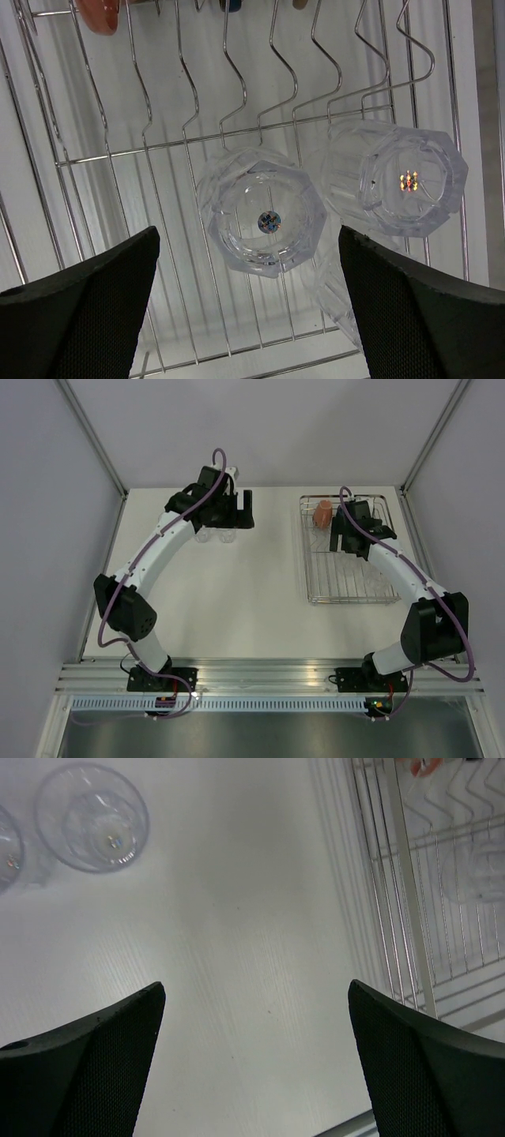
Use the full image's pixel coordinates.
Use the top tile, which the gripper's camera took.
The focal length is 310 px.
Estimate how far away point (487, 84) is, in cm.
29.6
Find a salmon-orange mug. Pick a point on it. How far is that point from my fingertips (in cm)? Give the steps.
Where the fingertips would meet: at (247, 233), depth ≈ 14.9 cm
Salmon-orange mug: at (101, 14), depth ≈ 18.6 cm
Forward = object depth − fingertip depth = 18.6 − 14.9 = 3.7 cm
Right of the fingertips ≈ -8.9 cm
Down from the fingertips ≈ -12.8 cm
Total distance = √(forward² + right² + down²) = √(3.7² + (-8.9)² + (-12.8)²) = 16.0 cm
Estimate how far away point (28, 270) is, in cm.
26.8
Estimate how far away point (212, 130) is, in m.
0.270
